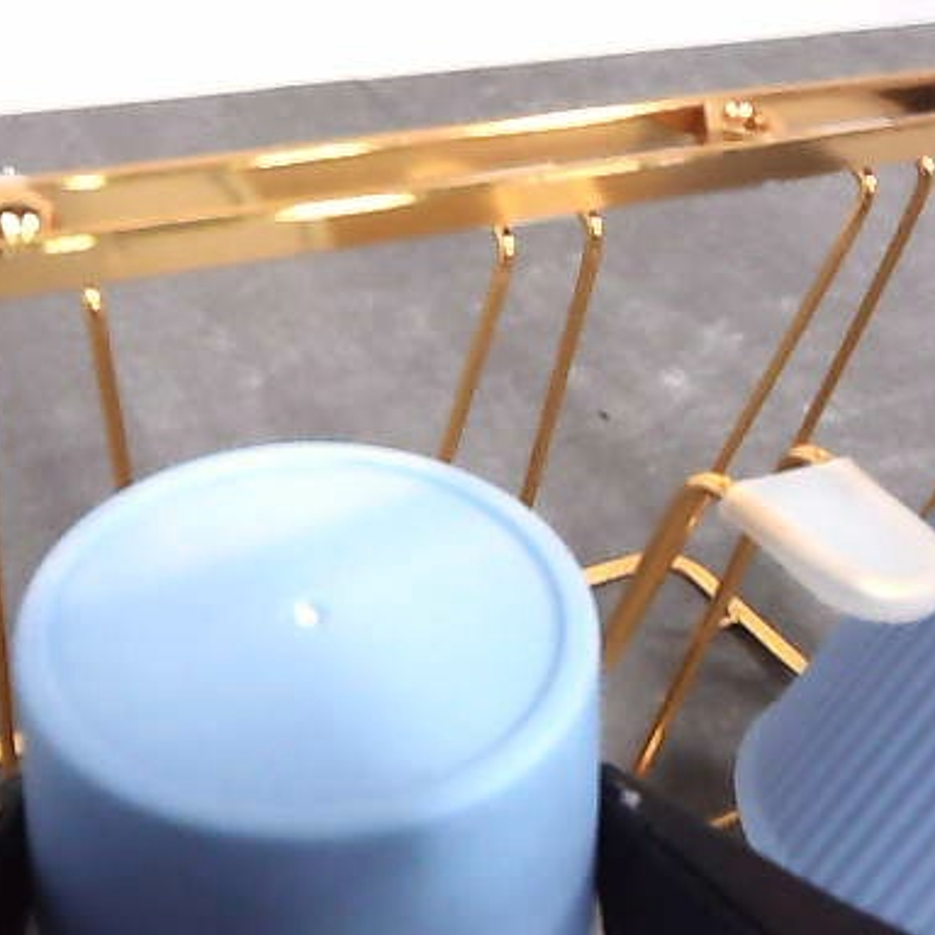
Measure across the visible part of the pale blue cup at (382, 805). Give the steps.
Real size: about 5.1 cm
Endpoints: (30, 805), (595, 805)
Apparent size = 595 - 30 = 565 px
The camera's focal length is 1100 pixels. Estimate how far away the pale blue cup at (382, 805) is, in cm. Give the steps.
Depth = focal length * real size / apparent size = 1100 * 5.1 / 565 = 9.9 cm
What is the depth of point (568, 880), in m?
0.101
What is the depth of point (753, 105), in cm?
14.0
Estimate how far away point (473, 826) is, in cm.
8.8
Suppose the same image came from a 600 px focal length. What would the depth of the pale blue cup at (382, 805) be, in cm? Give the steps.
Depth = focal length * real size / apparent size = 600 * 5.1 / 565 = 5.4 cm
